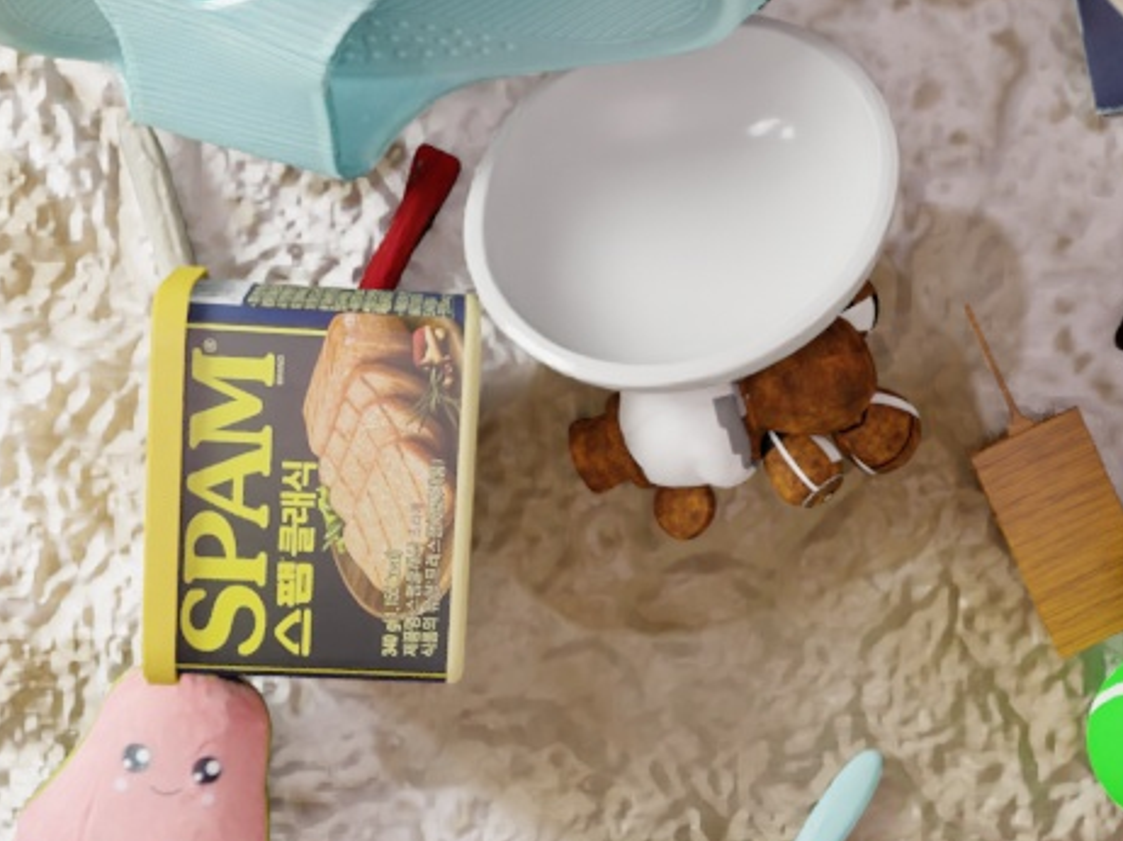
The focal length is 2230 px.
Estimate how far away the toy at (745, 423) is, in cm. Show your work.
Edge pixels: (583, 482), (876, 360)
Actual span ≈ 11.1 cm
Apparent span = √((876 - 583)² + (482 - 360)²) = 317 px
Distance = focal length × actual span / apparent span = 2230 × 11.1 / 317 = 78.1 cm
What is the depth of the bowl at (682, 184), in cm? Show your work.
Edge pixels: (466, 206), (896, 206)
Actual span ≈ 14.6 cm
Apparent span = 896 - 466 = 430 px
Distance = focal length × actual span / apparent span = 2230 × 14.6 / 430 = 75.7 cm
